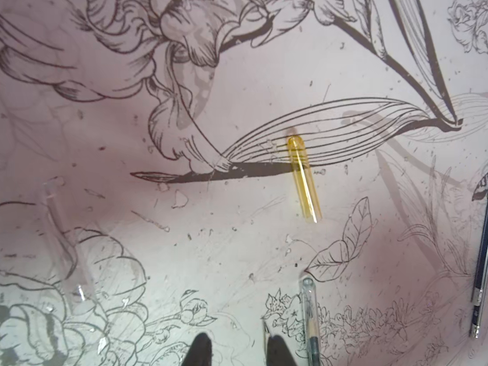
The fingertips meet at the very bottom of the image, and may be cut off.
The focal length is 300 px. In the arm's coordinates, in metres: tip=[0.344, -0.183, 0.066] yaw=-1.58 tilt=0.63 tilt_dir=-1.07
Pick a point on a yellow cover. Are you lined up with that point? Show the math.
Yellow cover: at (303, 177)
Spot straight below the gripper: (179, 278)
Error right in the picture ≈ 0.076 m
Error up in the picture ≈ 0.039 m
Picture right, in the arm's axes = (cos(yaw), sin(yaw)) = (cos(-1.58), sin(-1.58)) = (-0.009, -1.000)
Picture up, in the arm's axes = (-sin(yaw), cos(yaw)) = (1.000, -0.009)
Move = error right × picture right + error up × picture up = 0.076 × (-0.009, -1.000) + 0.039 × (1.000, -0.009) = (0.038, -0.076) m
Target = tip + move = (0.344, -0.183) + (0.038, -0.076) = (0.382, -0.259) m
Distance to move = √(0.038² + (-0.076)²) = 0.085 m
Lined up (within 0.02 m)? 0.085 ≥ 0.02, so no
